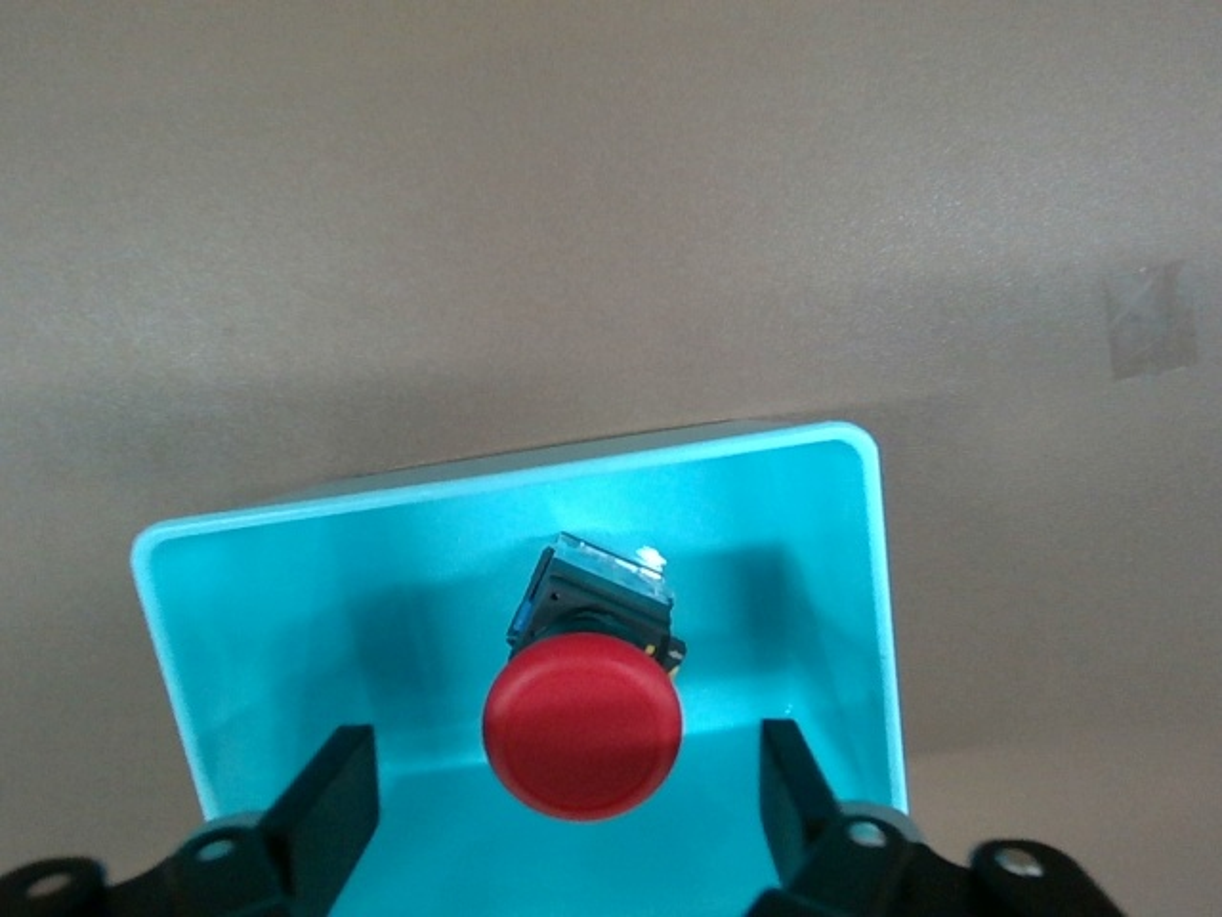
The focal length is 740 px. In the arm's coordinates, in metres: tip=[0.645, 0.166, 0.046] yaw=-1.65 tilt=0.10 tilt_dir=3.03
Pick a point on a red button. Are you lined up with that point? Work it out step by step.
Red button: at (581, 725)
Spot straight below the gripper: (570, 746)
Offset right in the picture ≈ 0.004 m
Offset up in the picture ≈ 0.011 m
Picture right, in the arm's axes = (cos(yaw), sin(yaw)) = (cos(-1.65), sin(-1.65)) = (-0.079, -0.997)
Picture up, in the arm's axes = (-sin(yaw), cos(yaw)) = (0.997, -0.079)
Move = offset right × picture right + offset up × picture up = 0.004 × (-0.079, -0.997) + 0.011 × (0.997, -0.079) = (0.011, -0.005) m
Target = tip + move = (0.645, 0.166) + (0.011, -0.005) = (0.656, 0.161) m
Length of the move = √(0.011² + (-0.005)²) = 0.012 m
Lined up (within 0.02 m)? 0.012 < 0.02, so yes
